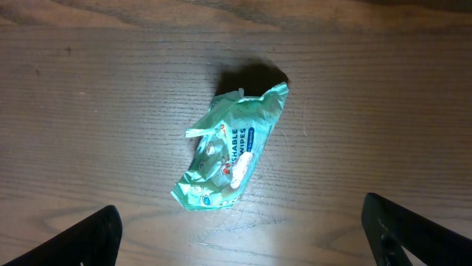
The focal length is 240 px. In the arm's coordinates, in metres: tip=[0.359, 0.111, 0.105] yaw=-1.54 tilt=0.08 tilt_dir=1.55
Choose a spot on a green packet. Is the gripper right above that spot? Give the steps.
Green packet: at (234, 126)
Going straight down, the gripper lands at: (242, 141)
Error right in the image ≈ -0.006 m
Error up in the image ≈ 0.010 m
Image right, in the arm's axes = (cos(yaw), sin(yaw)) = (cos(-1.54), sin(-1.54)) = (0.031, -1.000)
Image up, in the arm's axes = (-sin(yaw), cos(yaw)) = (1.000, 0.031)
Move = error right · image right + error up · image up = -0.006 · (0.031, -1.000) + 0.010 · (1.000, 0.031) = (0.010, 0.006) m
Goal = tip + move = (0.359, 0.111) + (0.010, 0.006) = (0.369, 0.117) m
Length of the move = √(0.010² + 0.006²) = 0.012 m
Lined up (within 0.02 m)? 0.012 < 0.02, so yes
